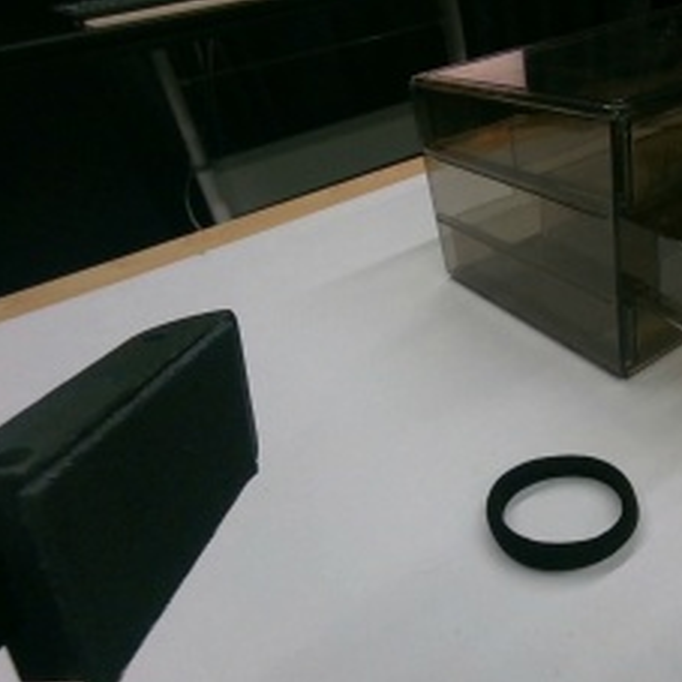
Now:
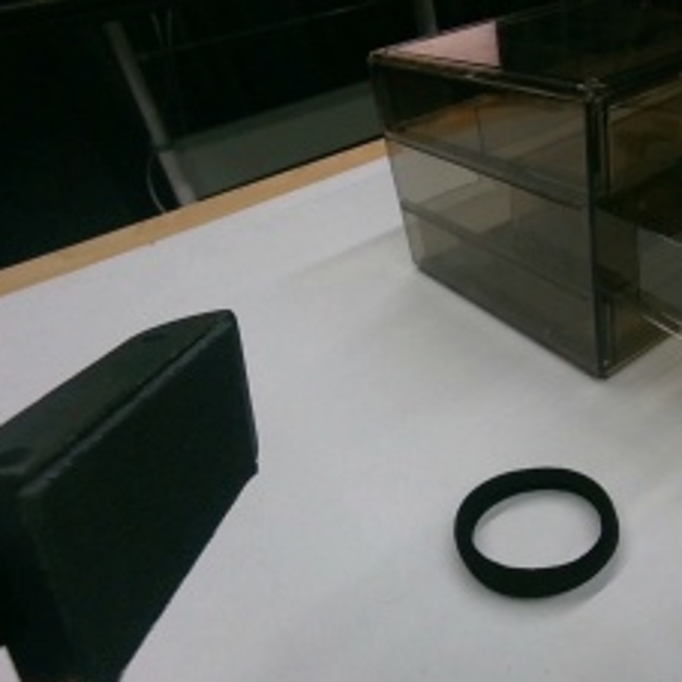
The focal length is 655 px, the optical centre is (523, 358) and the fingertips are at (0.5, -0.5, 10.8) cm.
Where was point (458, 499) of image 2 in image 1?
[489, 483]
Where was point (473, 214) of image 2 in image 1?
[506, 226]
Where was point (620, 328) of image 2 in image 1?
[642, 331]
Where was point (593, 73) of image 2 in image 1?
[618, 95]
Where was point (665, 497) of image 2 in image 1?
out of view
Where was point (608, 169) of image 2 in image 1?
[631, 182]
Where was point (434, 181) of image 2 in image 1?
[469, 195]
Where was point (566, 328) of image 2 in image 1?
[592, 332]
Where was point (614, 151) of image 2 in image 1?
[637, 167]
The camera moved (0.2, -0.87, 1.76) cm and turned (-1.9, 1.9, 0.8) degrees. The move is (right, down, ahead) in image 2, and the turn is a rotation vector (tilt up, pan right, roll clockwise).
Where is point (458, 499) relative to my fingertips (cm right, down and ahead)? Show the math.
In image 1: (489, 483)
Lens distortion: small
Without the rotation = (489, 483) rotated by (1.9, -1.9, -0.8) degrees = (469, 461)
Parallax in y = 461 − 499 = -38 px
Pixels from centre = 461 − 358 = 103 px
Depth = (focal length × move down − pixels from centre × move ahead) ÷ parallax = (655 × (-0.87) − 103 × 1.76) ÷ (-38) = (-569.85 − 181.28) ÷ (-38) = -751.13 ÷ (-38) = 19.8 cm
Right of the camera = (x − centre x) × depth ÷ focal length = (458 − 523) × 19.8 ÷ 655 = -2.0 cm
Down from the camera = (y − centre y) × depth ÷ focal length = (499 − 358) × 19.8 ÷ 655 = 4.3 cm
From the fingertips = (right, down, depth) − fingertips = (-2.0, 4.3, 19.8) − (0.5, -0.5, 10.8) = (-2.5, 4.8, 9.0) cm
Is that point where the fingertips would close? no
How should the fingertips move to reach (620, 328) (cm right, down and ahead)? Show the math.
In image 1: (642, 331)
Lens distortion: small
Without the rotation = (642, 331) rotated by (1.9, -1.9, -0.8) degrees = (619, 308)
Parallax in y = 308 − 328 = -20 px
Pixels from centre = 308 − 358 = -50 px
Depth = (focal length × move down − pixels from centre × move ahead) ÷ parallax = (655 × (-0.87) − (-50) × 1.76) ÷ (-20) = (-569.85 − (-88)) ÷ (-20) = -481.85 ÷ (-20) = 24.1 cm
Right of the camera = (x − centre x) × depth ÷ focal length = (620 − 523) × 24.1 ÷ 655 = 3.6 cm
Down from the camera = (y − centre y) × depth ÷ focal length = (328 − 358) × 24.1 ÷ 655 = -1.1 cm
From the fingertips = (right, down, depth) − fingertips = (3.6, -1.1, 24.1) − (0.5, -0.5, 10.8) = (3.1, -0.6, 13.3) cm
Is that point where the fingertips would close? no
